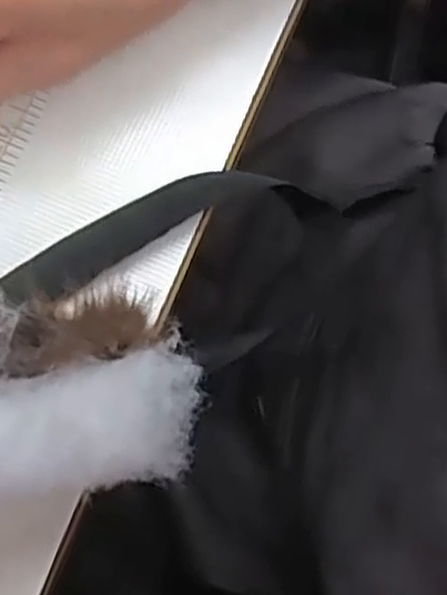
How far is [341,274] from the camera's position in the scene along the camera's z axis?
401mm

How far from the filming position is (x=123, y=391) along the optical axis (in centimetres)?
20.4

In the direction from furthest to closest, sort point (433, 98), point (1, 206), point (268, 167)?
1. point (433, 98)
2. point (268, 167)
3. point (1, 206)

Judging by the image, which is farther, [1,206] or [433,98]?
[433,98]

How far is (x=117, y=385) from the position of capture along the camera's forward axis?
0.669 feet

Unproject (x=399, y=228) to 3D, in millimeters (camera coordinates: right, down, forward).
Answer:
(81, -32, 359)

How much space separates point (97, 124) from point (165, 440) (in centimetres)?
11.5

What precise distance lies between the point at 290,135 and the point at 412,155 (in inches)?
2.71

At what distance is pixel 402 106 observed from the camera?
0.459 metres

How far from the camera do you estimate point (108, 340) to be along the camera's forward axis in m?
0.204

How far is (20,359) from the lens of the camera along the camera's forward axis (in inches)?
7.57

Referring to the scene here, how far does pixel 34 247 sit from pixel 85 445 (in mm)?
85

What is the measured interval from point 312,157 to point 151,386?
0.826 ft

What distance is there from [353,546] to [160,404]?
118mm

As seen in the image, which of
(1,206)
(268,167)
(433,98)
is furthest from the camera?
(433,98)

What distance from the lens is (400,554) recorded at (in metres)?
0.258

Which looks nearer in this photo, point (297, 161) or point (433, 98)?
point (297, 161)

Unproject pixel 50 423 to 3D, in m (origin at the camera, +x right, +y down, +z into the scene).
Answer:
(-0.042, 0.030, 0.197)

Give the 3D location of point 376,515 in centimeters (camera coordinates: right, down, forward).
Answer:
(5.1, 7.1, 27.9)

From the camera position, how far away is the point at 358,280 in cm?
37.5

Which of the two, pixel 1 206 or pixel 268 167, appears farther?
pixel 268 167

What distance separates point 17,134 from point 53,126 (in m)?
0.013

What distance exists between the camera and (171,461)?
0.215 meters
